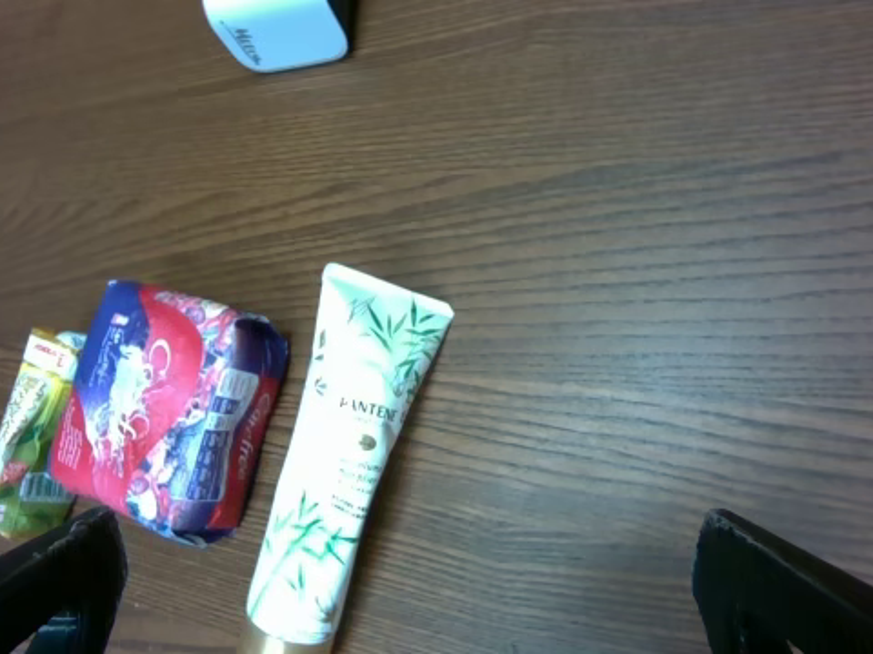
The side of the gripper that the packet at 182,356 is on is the left.
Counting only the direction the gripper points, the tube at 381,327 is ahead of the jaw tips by 20cm.
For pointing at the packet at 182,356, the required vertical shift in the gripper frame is down.
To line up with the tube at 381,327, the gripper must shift left.
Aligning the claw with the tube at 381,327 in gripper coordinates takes 1cm left and 6cm down.
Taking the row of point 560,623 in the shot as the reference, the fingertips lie above it.
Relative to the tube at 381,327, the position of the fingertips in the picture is lower.
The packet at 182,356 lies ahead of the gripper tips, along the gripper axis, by 21cm.
